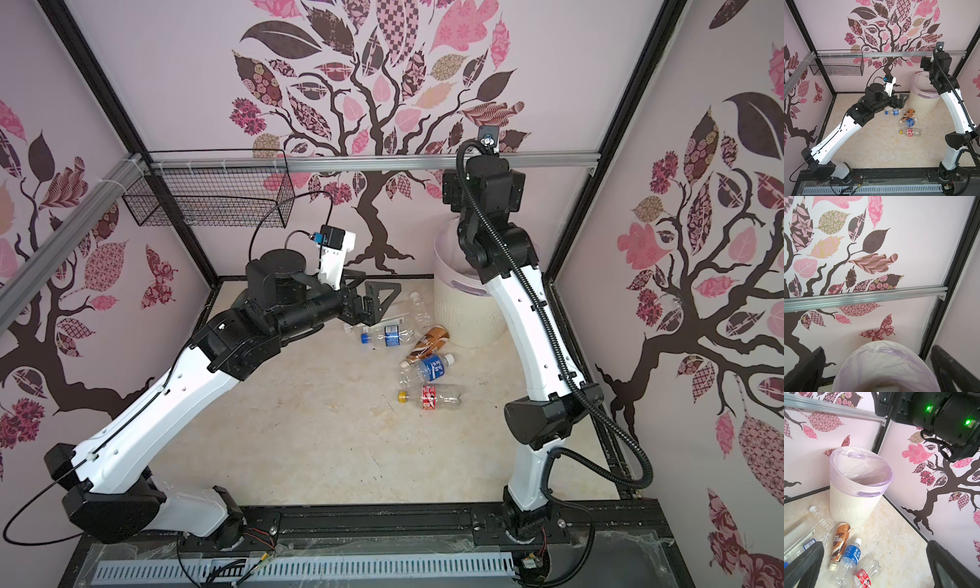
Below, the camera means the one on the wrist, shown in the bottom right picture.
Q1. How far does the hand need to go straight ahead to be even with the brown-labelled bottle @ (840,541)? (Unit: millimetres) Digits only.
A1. 242

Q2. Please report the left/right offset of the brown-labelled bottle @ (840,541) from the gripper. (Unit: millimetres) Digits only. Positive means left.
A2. 134

